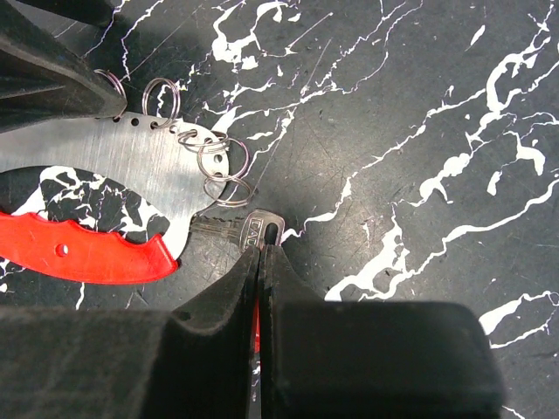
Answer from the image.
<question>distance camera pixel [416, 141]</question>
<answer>Around 161 mm.</answer>
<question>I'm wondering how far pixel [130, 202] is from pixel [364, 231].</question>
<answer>Around 117 mm.</answer>
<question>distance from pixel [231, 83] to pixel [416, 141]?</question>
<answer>Around 93 mm.</answer>
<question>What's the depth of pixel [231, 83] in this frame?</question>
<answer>Around 167 mm.</answer>
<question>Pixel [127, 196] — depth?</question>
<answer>Around 173 mm.</answer>
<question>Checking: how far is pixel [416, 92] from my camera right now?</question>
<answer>Around 161 mm.</answer>
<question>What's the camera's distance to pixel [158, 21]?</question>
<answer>Around 169 mm.</answer>
